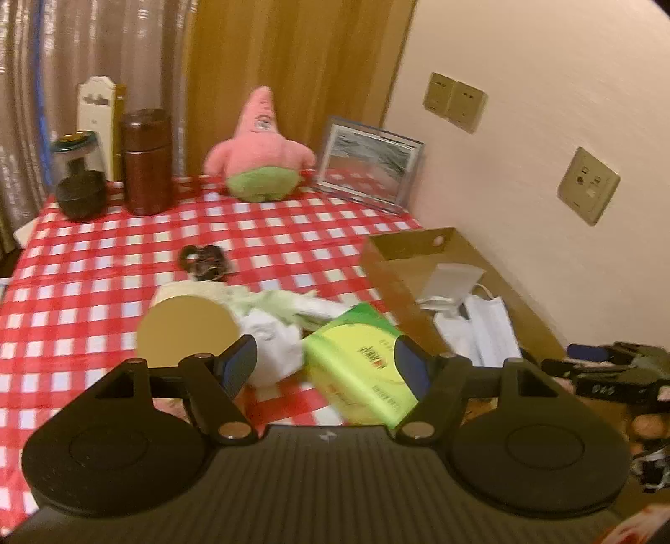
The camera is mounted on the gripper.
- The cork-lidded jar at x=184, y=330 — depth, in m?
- About 0.234 m.
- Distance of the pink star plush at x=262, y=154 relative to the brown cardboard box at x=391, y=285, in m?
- About 0.342 m.
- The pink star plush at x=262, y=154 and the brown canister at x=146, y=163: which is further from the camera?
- The pink star plush.
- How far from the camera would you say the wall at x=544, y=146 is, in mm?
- About 381 mm.
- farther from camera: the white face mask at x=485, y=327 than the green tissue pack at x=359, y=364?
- Yes.
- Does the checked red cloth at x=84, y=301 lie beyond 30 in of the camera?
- No.
